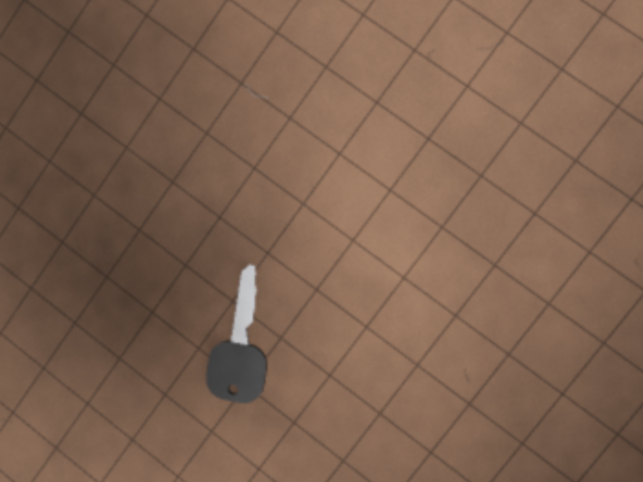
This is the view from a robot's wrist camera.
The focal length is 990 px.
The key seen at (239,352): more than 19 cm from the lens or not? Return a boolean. True
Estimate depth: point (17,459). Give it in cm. 39.0 cm.
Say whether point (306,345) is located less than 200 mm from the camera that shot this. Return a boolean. False
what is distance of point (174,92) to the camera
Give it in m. 0.376 m.
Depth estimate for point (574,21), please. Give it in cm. 35.8 cm.
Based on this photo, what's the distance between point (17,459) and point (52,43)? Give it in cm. 16.7 cm.
